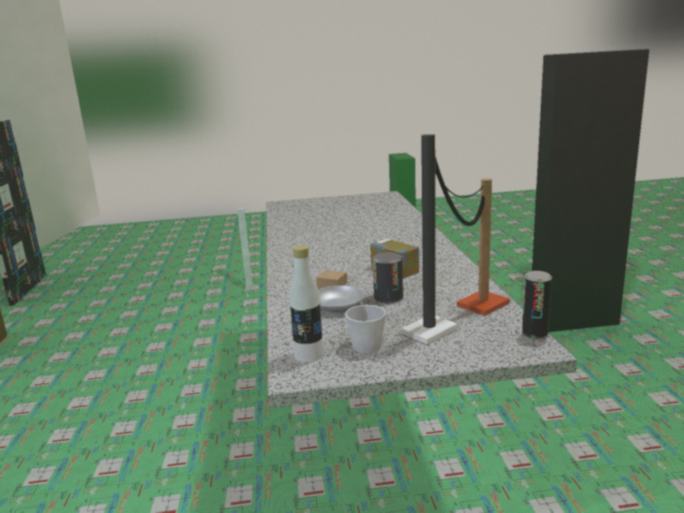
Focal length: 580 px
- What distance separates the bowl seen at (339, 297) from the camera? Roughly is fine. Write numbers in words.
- five feet
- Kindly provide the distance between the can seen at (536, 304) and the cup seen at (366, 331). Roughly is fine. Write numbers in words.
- one foot
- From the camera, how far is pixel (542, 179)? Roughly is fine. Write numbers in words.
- nine feet
